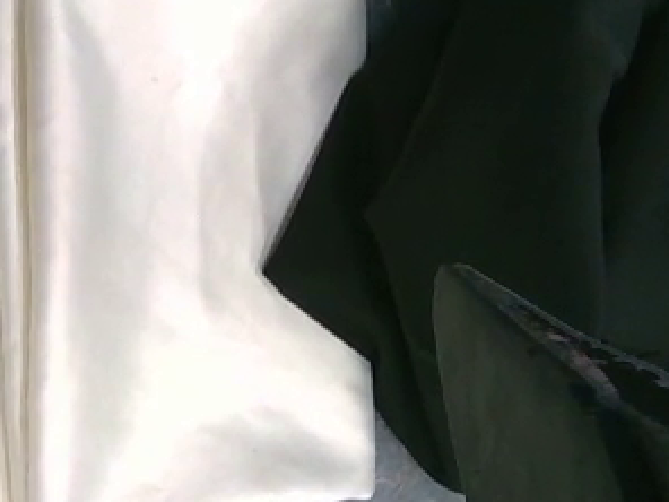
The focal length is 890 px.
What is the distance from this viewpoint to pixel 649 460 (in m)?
0.083

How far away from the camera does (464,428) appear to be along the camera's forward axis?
13.6cm

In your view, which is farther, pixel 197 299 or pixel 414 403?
pixel 414 403

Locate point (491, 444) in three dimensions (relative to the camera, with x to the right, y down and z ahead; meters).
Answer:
(0.020, 0.025, 0.124)

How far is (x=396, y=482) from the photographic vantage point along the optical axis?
0.417m

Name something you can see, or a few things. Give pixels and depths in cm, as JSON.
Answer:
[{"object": "folded cream cloth", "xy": [152, 213], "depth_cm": 31.0}]

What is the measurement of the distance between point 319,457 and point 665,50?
23.1cm

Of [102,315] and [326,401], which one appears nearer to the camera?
[102,315]

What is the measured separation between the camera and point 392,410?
0.378m

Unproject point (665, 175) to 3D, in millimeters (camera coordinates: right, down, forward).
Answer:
(145, -35, 413)

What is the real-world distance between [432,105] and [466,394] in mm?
234

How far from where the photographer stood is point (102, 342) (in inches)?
11.92

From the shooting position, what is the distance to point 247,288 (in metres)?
0.340

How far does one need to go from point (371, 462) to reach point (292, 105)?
15.7 cm

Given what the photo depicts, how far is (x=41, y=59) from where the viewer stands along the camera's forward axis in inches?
10.74

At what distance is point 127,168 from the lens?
30.0 centimetres

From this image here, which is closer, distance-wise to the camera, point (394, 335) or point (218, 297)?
point (218, 297)

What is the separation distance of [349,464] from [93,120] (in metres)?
0.183
